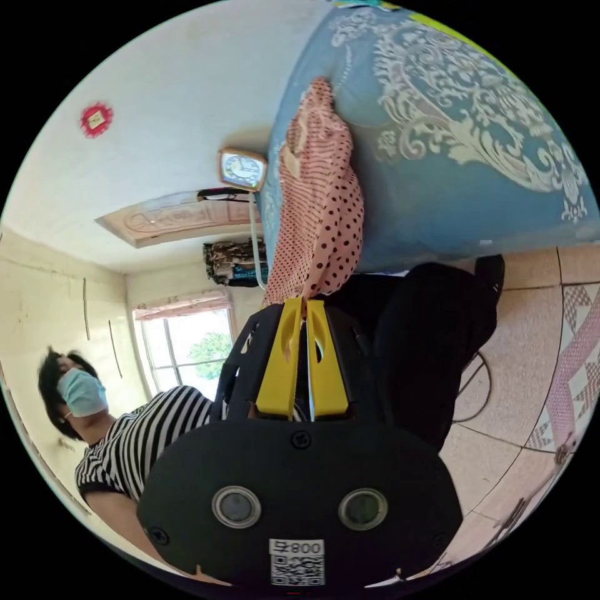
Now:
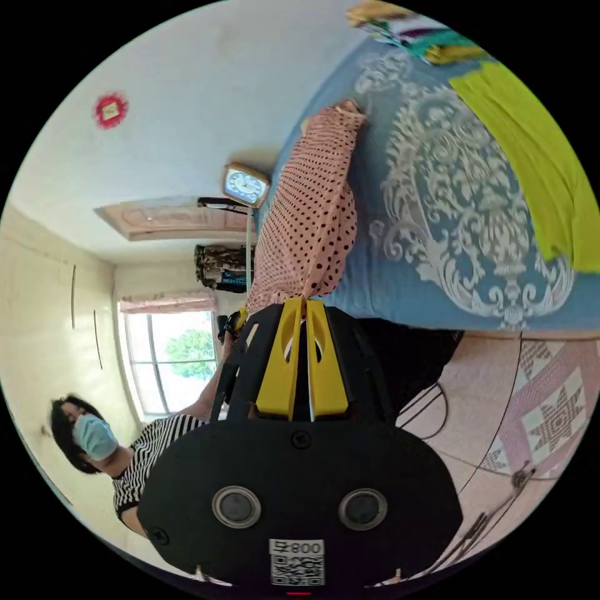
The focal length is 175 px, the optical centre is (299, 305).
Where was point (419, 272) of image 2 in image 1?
[454, 158]
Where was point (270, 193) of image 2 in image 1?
[269, 174]
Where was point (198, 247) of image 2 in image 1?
[205, 245]
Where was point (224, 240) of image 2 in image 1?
[230, 234]
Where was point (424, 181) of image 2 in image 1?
[422, 80]
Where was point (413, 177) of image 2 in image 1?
[409, 81]
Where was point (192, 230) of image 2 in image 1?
[197, 229]
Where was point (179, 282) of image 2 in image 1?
[191, 283]
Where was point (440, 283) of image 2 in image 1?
[484, 159]
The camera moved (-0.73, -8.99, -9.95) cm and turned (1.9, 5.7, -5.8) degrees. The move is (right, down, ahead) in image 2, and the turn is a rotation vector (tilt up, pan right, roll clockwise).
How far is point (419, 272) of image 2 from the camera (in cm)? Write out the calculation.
In image 1: (454, 158)
Lens distortion: too large to triangulate
Estimated depth ≈ 22.3 cm
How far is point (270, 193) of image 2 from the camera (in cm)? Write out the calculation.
In image 1: (269, 174)
Lens distortion: too large to triangulate
Estimated depth ≈ 99.8 cm
